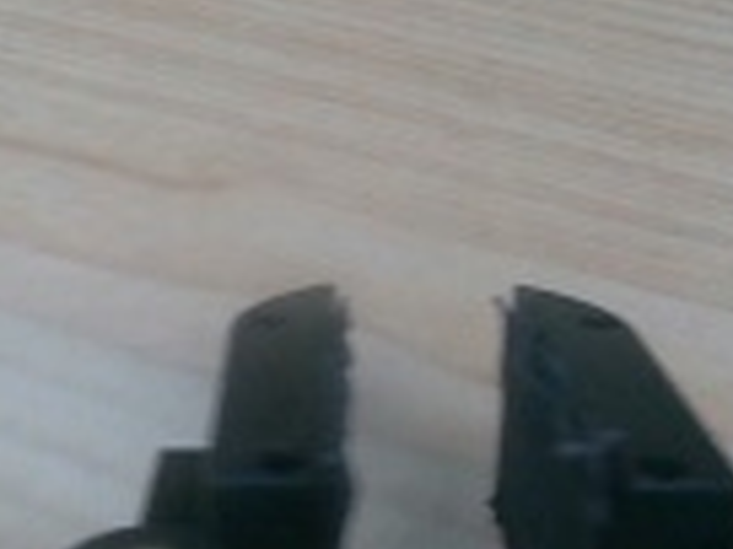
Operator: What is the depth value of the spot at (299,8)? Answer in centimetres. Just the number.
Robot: 17.9
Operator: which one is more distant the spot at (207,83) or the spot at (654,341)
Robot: spot at (207,83)
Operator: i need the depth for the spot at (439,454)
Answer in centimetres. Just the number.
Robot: 13.5
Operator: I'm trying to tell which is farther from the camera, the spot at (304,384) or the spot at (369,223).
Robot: spot at (369,223)
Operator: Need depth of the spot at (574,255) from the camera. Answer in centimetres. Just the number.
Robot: 15.3
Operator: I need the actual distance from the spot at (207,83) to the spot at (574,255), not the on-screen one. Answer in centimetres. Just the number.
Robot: 5.8
